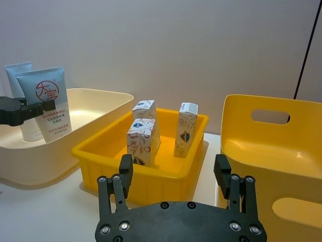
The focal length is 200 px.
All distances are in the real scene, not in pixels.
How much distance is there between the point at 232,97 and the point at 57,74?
36.4 cm

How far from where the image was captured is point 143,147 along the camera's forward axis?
0.286 m

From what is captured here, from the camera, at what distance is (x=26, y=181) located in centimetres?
31.4

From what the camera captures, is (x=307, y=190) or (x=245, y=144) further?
(x=245, y=144)

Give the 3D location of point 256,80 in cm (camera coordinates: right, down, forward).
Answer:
(21.4, -9.2, 44.6)

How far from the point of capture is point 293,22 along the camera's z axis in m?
0.386

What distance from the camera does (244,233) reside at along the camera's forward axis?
0.329 feet

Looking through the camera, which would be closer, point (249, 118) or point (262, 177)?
point (262, 177)

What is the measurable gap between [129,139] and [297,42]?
15.16 inches

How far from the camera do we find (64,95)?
39.3 cm

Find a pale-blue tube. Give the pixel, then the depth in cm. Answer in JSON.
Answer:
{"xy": [56, 120], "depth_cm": 39.2}

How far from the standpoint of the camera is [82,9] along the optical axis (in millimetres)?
535

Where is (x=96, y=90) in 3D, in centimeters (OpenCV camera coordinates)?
(-20.4, -9.4, 61.1)

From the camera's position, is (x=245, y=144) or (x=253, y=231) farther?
(x=245, y=144)

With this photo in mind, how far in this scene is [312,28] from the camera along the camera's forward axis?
0.380 meters

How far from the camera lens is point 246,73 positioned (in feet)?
1.470

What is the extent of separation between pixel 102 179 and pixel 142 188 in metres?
0.132

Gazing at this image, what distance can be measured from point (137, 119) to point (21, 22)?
0.590 metres
